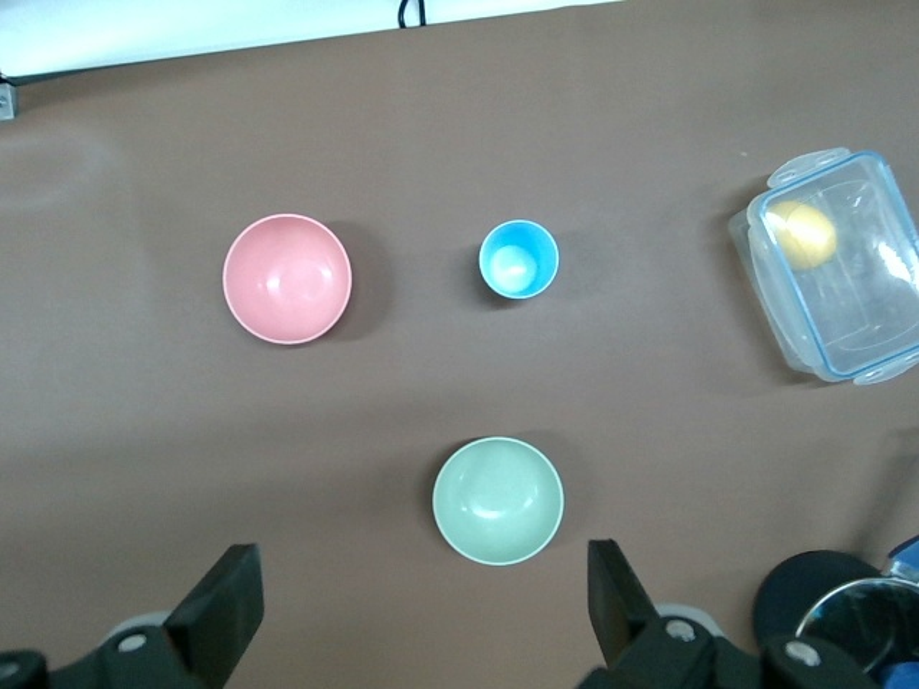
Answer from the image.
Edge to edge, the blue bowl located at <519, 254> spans 8.0 cm.
